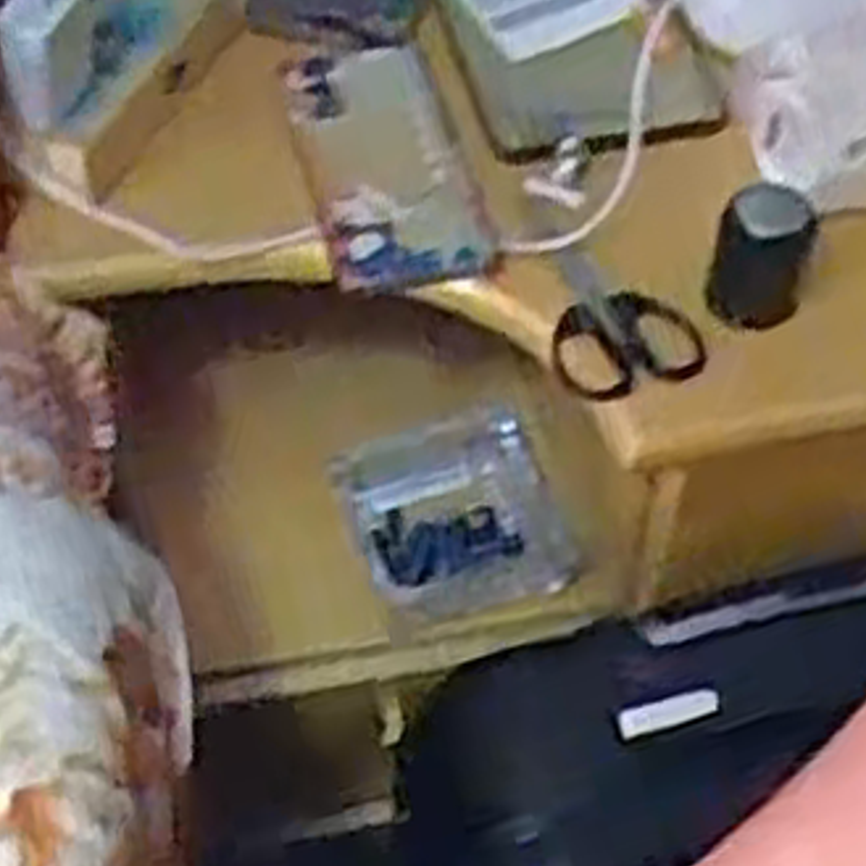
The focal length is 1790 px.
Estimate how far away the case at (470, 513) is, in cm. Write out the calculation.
Edges: (359, 553), (553, 489)
Real size ≈ 10.4 cm
Size in pixels = √((553 − 359)² + (553 − 489)²) = 204 px
Distance = focal length × real size / size in pixels = 1790 × 10.4 / 204 = 91.3 cm
